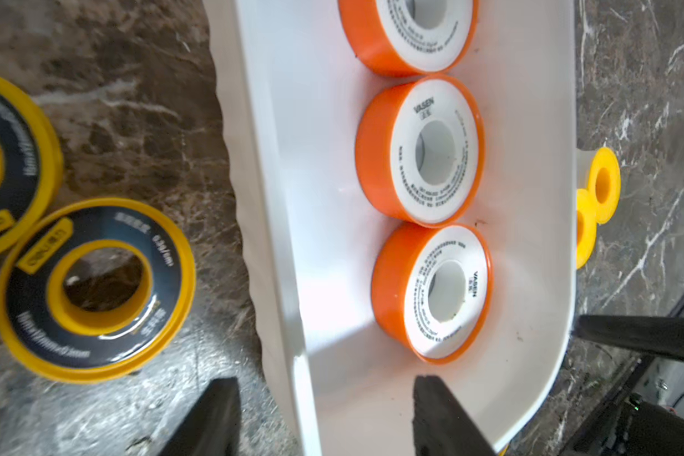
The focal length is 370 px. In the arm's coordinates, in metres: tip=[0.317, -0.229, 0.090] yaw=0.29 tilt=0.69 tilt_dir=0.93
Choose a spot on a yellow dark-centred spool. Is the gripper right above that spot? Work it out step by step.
Yellow dark-centred spool: at (4, 122)
Going straight down, the gripper lands at: (298, 368)
Error right in the picture ≈ -0.067 m
Error up in the picture ≈ 0.067 m
Picture right, in the arm's axes = (cos(yaw), sin(yaw)) = (cos(0.29), sin(0.29)) = (0.958, 0.286)
Picture up, in the arm's axes = (-sin(yaw), cos(yaw)) = (-0.286, 0.958)
Move = error right · picture right + error up · picture up = -0.067 · (0.958, 0.286) + 0.067 · (-0.286, 0.958) = (-0.083, 0.045) m
New position = tip + move = (0.317, -0.229) + (-0.083, 0.045) = (0.234, -0.184) m
Length of the move = √((-0.083)² + 0.045²) = 0.094 m
Lined up (within 0.02 m)? 0.094 ≥ 0.02, so no
